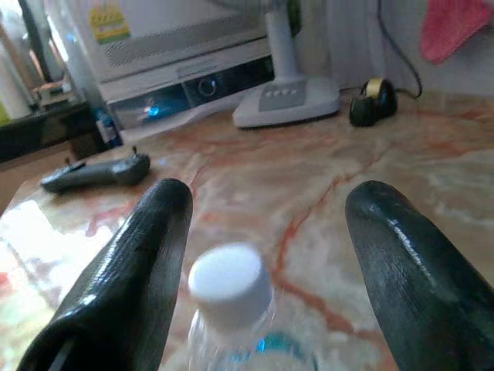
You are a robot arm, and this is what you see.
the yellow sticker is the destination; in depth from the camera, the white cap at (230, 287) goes farther
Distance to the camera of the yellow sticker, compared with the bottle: farther.
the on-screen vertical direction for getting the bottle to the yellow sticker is up
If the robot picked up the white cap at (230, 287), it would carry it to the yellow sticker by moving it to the left in the frame.
